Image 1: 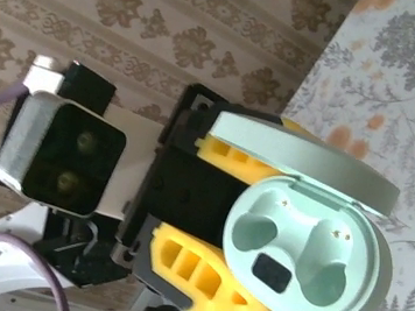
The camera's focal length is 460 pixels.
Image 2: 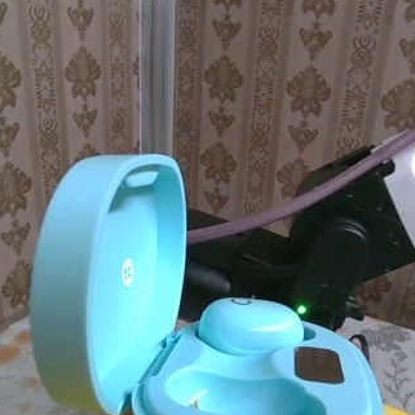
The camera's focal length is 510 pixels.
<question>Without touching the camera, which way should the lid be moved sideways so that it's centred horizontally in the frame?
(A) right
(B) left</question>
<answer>A</answer>
